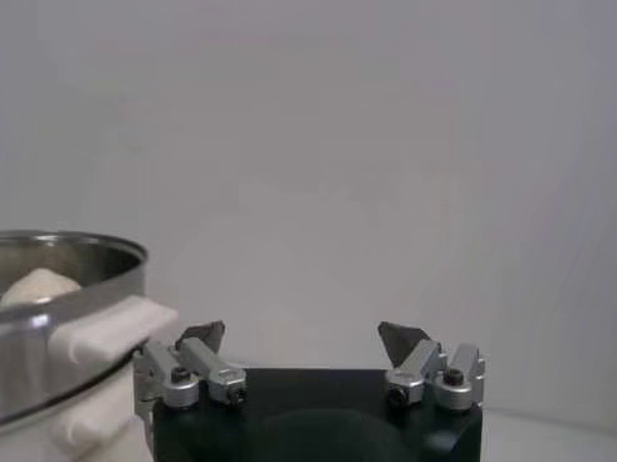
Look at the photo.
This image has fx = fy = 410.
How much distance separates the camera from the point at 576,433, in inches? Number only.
20.3

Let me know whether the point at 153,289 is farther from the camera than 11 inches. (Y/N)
Y

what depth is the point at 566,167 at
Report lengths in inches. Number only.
18.9

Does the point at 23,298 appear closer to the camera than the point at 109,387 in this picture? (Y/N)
N

